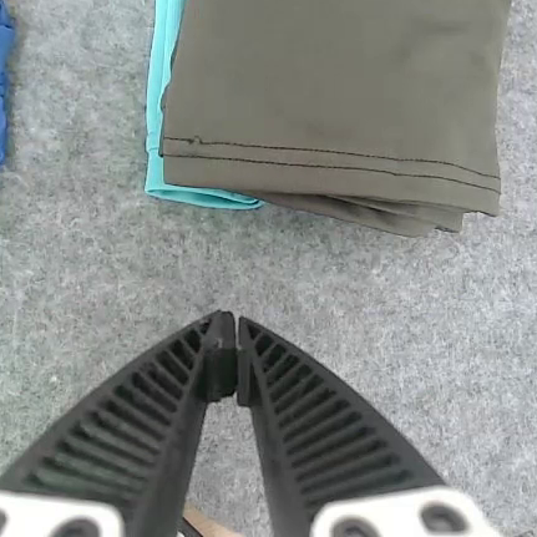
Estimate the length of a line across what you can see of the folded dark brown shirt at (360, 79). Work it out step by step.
Real span ≈ 16.1 cm
Opposite edges: (150, 63), (498, 90)
Span in the image = sqrt((498 - 150)^2 + (90 - 63)^2) = 349 px
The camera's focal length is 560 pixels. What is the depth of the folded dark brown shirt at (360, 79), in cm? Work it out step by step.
Depth = focal length * real span / span in the image = 560 * 16.1 / 349 = 25.8 cm
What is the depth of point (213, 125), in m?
0.220
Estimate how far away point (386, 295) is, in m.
0.284
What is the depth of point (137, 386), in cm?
10.5
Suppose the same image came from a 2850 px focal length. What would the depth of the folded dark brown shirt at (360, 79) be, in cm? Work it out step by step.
Depth = focal length * real span / span in the image = 2850 * 16.1 / 349 = 131.5 cm
